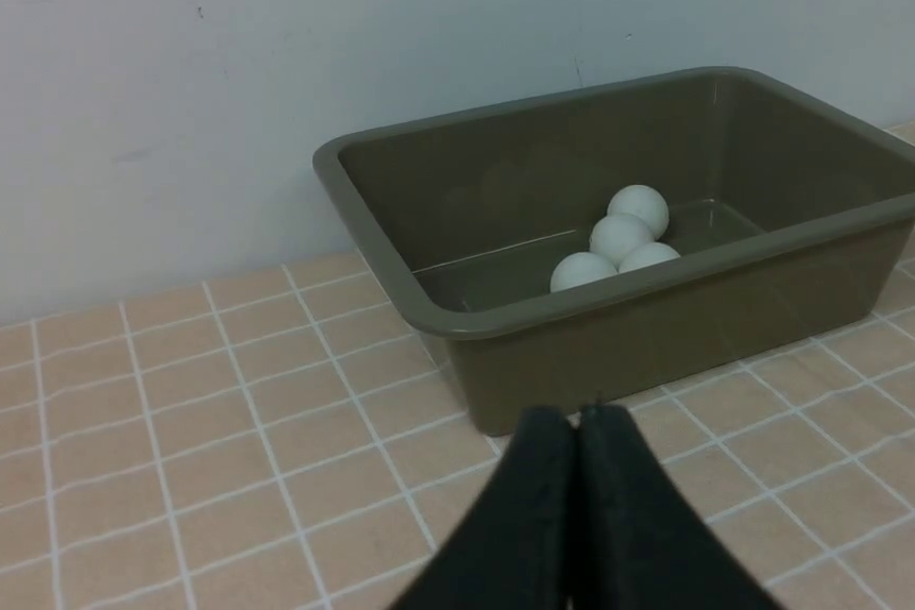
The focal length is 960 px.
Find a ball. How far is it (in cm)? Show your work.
Location: (639, 202)
Endpoints: (617, 193), (668, 222)
Size in the image = sqrt((668 - 617)^2 + (222 - 193)^2) = 59 px
True size: about 3.7 cm
Distance from the camera = focal length * true size / size in the image = 960 * 3.7 / 59 = 60.2 cm
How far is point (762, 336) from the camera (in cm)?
50.4
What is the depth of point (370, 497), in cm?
43.3
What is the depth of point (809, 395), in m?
0.49
